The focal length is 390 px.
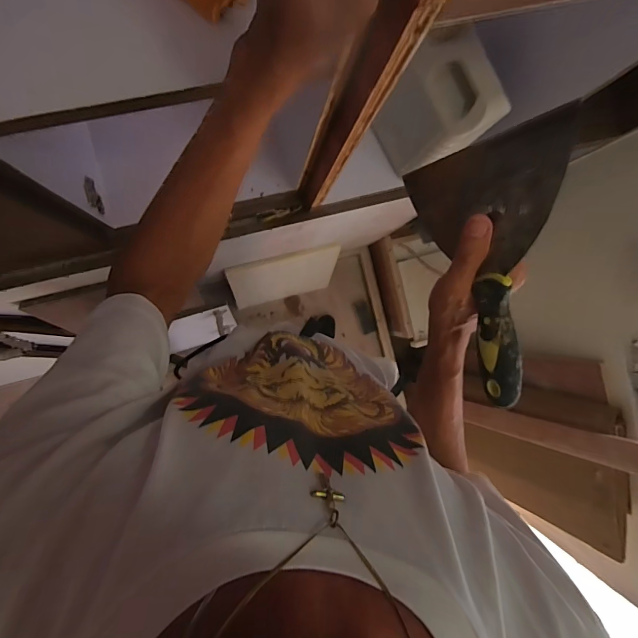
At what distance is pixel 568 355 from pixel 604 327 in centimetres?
13.5

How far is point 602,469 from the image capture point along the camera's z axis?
1.004 m

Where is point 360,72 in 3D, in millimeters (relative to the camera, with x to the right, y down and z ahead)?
(38, -232, 372)

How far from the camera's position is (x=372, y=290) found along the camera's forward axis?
1.433 m

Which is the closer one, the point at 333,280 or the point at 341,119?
the point at 341,119

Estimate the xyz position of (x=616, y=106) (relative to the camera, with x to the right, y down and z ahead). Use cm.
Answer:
(60.2, -43.0, 81.2)

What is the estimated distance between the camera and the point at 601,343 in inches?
39.66

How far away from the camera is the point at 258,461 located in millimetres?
227

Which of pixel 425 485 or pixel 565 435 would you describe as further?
pixel 565 435

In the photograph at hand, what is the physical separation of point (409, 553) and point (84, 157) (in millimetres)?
691

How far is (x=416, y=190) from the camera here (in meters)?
0.347

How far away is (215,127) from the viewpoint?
29.0 centimetres

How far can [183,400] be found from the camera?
0.924 ft

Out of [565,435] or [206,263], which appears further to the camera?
[565,435]

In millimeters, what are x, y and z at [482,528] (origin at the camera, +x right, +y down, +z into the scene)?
(101, 130, 240)

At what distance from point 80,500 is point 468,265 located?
0.965ft

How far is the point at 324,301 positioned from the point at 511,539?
3.959ft

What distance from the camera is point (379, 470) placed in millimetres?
253

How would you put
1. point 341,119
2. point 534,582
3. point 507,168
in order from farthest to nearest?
point 341,119 → point 507,168 → point 534,582

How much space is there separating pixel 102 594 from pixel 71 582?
0.057ft

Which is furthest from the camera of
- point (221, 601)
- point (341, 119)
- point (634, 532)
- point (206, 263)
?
point (634, 532)

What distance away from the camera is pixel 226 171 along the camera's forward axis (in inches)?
12.13

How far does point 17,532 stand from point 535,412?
126.2 centimetres
